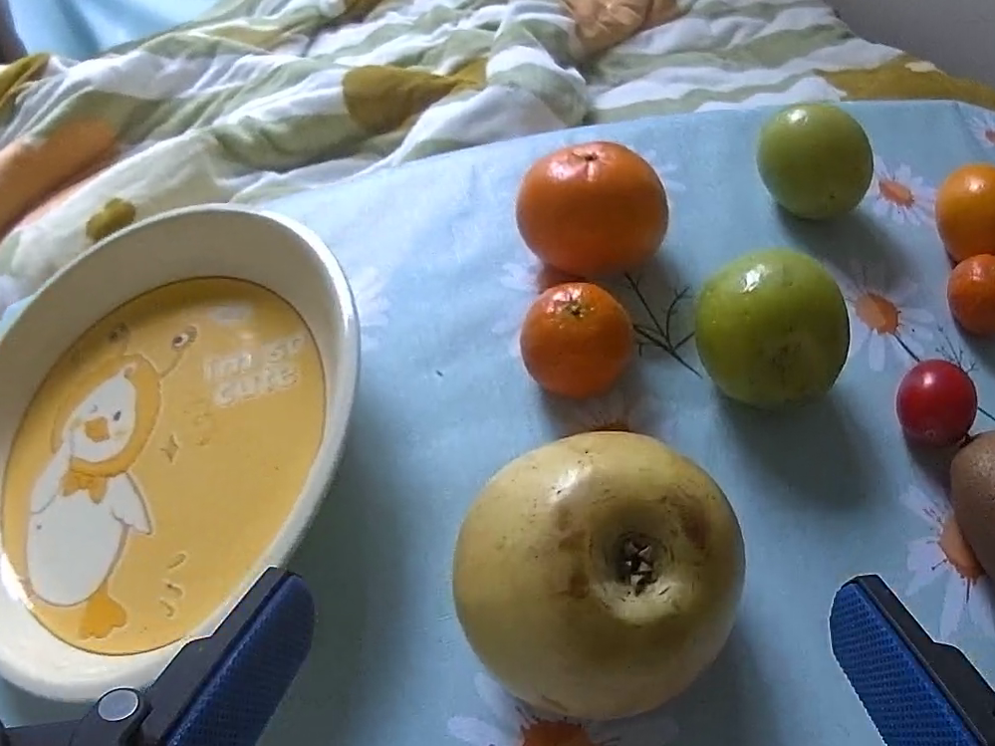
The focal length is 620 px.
Q1. For my lab report, what is the width of the yellow pear? [cm] Return JSON.
A1. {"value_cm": 6.4}

Q2. distance camera the yellow pear
[cm] Return JSON.
A2. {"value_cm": 11.9}

